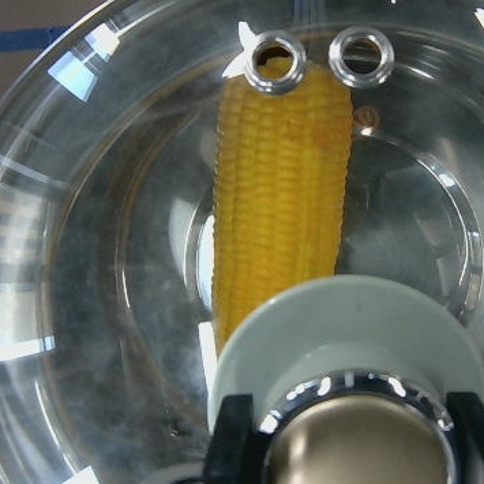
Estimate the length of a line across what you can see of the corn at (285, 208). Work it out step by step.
Physical size ≈ 5.0 cm
Opposite edges: (214, 205), (344, 212)
Apparent size = √((344 − 214)² + (212 − 205)²) = 130 px
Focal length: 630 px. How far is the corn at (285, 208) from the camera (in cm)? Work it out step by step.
Depth = focal length × physical size ÷ apparent size = 630 × 5.0 ÷ 130 = 24.2 cm
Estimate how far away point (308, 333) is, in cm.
15.0
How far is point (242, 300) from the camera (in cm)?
23.6
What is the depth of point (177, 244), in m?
0.259
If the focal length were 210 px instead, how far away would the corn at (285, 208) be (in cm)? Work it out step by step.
Depth = focal length × physical size ÷ apparent size = 210 × 5.0 ÷ 130 = 8.1 cm
